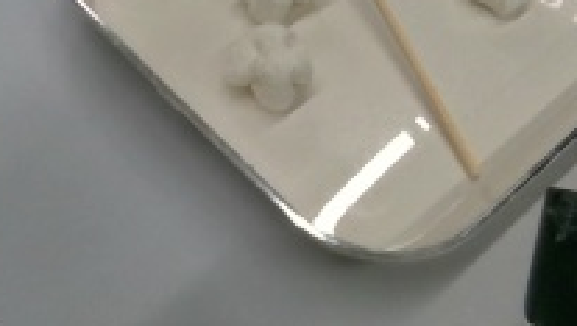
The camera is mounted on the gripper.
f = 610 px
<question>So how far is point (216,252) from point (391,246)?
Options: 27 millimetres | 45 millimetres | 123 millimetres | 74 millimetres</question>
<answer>45 millimetres</answer>
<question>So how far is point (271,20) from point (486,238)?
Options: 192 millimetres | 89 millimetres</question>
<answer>89 millimetres</answer>
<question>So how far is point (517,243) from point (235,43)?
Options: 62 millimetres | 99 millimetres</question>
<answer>99 millimetres</answer>
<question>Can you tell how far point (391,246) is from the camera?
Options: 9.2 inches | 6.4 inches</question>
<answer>6.4 inches</answer>
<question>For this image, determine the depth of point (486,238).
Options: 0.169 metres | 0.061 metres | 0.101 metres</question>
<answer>0.169 metres</answer>
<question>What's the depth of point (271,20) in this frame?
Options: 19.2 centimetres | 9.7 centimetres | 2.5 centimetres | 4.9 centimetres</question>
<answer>19.2 centimetres</answer>
